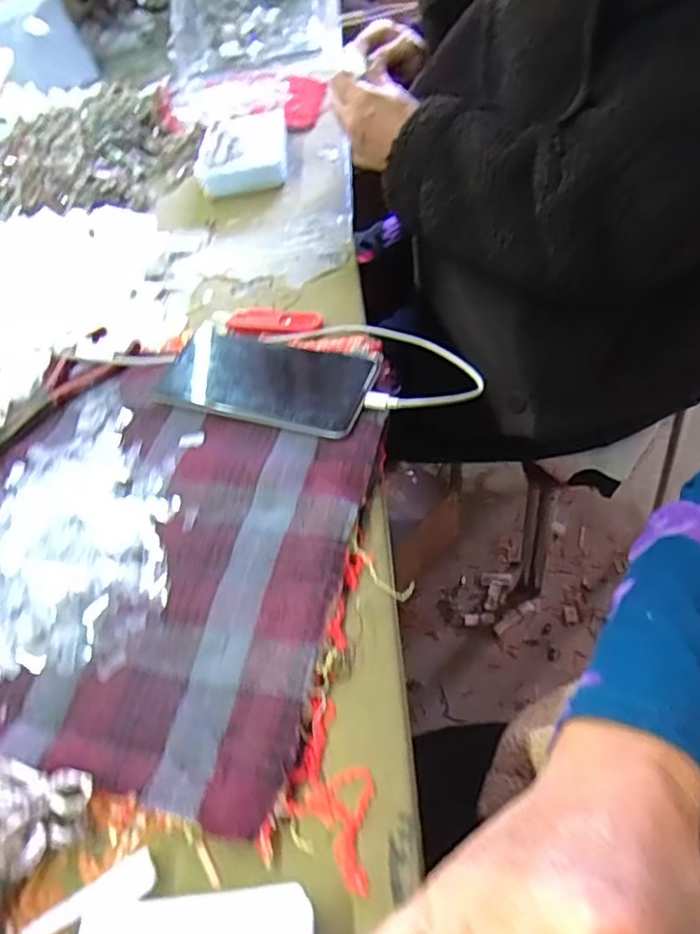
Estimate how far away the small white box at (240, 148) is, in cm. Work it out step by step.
Edge pixels: (194, 165), (287, 165)
True size across the line of sight ≈ 10.9 cm
Size in the image = 287 - 194 = 93 px
Focal length ≈ 630 px
Depth = focal length × true size / size in the image = 630 × 10.9 / 93 = 73.8 cm
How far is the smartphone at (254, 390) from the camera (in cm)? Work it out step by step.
Edge pixels: (168, 365), (364, 407)
True size across the line of sight ≈ 14.8 cm
Size in the image = √((364 - 168)² + (407 - 365)²) = 200 px
Depth = focal length × true size / size in the image = 630 × 14.8 / 200 = 46.6 cm
